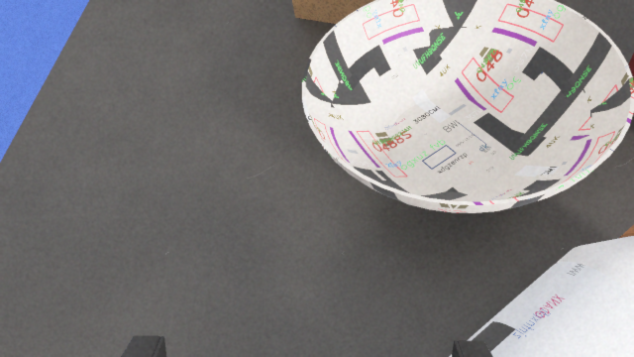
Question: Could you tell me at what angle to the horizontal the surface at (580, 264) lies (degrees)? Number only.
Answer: 40

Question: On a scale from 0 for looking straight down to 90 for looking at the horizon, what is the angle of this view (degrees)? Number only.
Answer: 38

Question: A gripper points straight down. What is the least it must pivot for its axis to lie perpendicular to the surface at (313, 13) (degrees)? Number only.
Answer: 90

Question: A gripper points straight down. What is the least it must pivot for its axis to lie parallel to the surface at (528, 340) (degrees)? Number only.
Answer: 72

